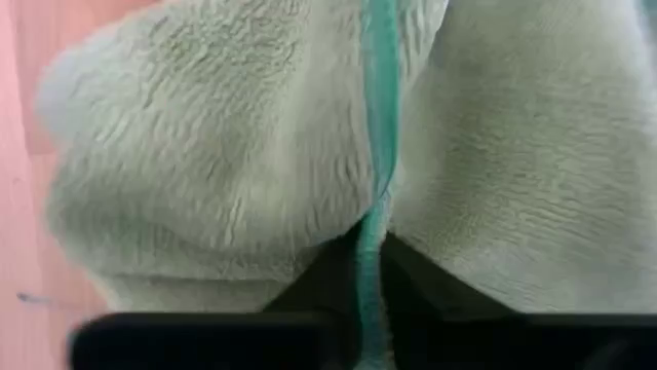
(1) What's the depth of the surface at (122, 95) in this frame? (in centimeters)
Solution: Depth: 9.4 cm.
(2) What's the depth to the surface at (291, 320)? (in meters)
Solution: 0.035 m.
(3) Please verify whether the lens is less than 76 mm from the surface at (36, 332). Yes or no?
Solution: no
